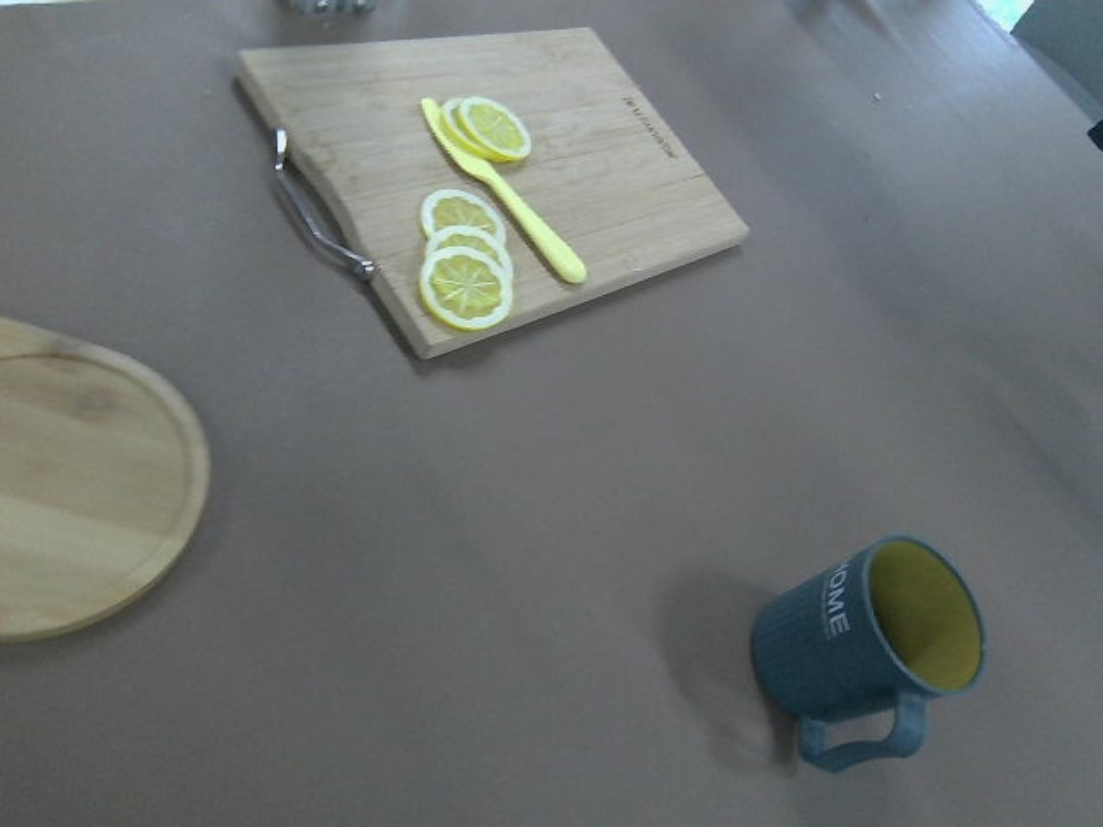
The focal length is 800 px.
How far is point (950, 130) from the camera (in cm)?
99.9
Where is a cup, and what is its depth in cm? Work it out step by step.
Pixel: (836, 653)
Edge pixels: (785, 709), (974, 603)
Size in the image = sqrt((974 - 785)**2 + (709 - 603)**2) = 217 px
True size ~ 11.7 cm
Distance = focal length * true size / size in the image = 800 * 11.7 / 217 = 43.1 cm
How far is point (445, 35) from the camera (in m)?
0.633
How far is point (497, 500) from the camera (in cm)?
44.6
